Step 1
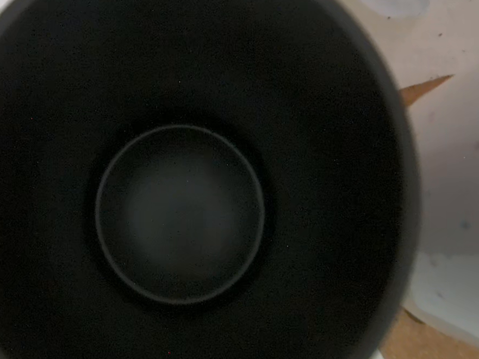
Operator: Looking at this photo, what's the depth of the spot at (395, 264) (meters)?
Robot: Depth: 0.064 m.
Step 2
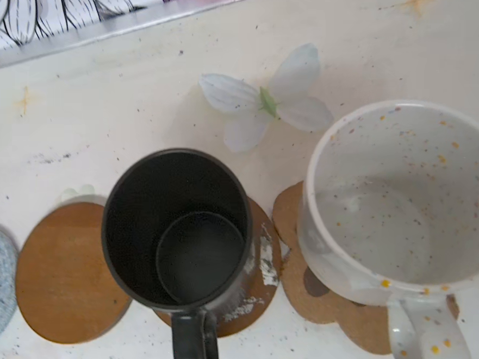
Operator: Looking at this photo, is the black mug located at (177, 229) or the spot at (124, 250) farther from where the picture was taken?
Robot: My answer is the black mug located at (177, 229).
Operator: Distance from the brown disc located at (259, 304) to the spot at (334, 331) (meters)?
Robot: Around 0.052 m, point to point.
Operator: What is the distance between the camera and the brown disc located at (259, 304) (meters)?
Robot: Roughly 0.262 m.
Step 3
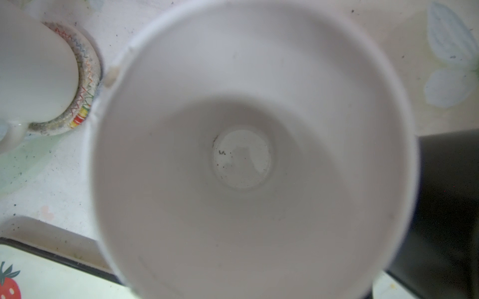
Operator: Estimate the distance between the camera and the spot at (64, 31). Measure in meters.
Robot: Looks like 0.163 m.
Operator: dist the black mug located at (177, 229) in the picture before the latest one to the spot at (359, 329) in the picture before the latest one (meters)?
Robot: Around 0.137 m.
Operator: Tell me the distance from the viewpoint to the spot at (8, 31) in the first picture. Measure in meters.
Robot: The spot at (8, 31) in the first picture sits about 0.059 m away.
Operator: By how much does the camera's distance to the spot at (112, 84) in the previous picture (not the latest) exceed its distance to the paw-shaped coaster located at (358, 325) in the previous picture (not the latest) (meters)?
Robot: About 0.093 m further away.
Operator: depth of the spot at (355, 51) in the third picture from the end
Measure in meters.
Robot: The spot at (355, 51) in the third picture from the end sits about 0.069 m away.
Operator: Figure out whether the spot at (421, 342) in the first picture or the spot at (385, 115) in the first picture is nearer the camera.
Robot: The spot at (385, 115) in the first picture is nearer the lens.
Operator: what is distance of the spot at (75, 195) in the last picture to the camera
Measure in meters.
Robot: That's 0.172 m.
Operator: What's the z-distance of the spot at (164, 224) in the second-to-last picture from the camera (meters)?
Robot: Somewhere near 0.268 m.
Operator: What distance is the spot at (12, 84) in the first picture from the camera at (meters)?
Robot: Depth: 0.066 m.
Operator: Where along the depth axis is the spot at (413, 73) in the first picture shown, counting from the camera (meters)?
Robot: 0.193 m from the camera.
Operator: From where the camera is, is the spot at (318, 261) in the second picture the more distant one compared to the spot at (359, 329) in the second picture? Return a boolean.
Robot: False
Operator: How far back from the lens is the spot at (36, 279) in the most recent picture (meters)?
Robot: Roughly 0.173 m.
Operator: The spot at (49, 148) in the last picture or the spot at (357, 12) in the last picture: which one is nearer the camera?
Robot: The nearer one is the spot at (357, 12) in the last picture.
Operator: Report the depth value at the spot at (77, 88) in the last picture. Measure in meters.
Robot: The camera is 0.160 m from the spot at (77, 88) in the last picture.
